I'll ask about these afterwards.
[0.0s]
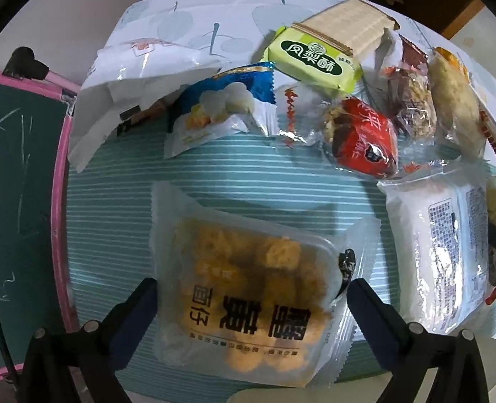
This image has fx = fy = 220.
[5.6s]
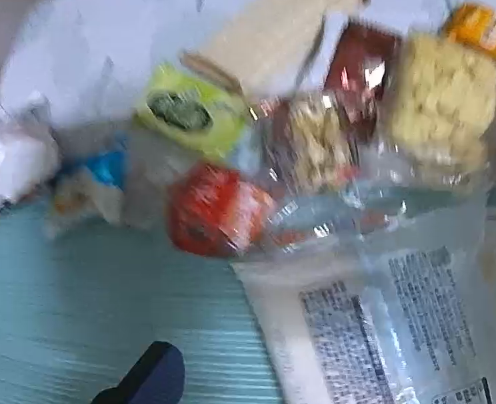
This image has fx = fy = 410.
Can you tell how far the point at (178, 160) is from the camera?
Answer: 216 millimetres.
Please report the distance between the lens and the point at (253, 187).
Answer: 197 millimetres.
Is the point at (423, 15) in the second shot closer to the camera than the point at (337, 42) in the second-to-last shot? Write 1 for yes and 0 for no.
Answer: 0
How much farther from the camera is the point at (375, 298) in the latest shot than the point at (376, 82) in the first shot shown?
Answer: 61 millimetres.
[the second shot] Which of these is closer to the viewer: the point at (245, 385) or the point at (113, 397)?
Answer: The point at (113, 397).
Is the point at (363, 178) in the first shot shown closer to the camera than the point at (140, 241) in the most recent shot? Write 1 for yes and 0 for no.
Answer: 1
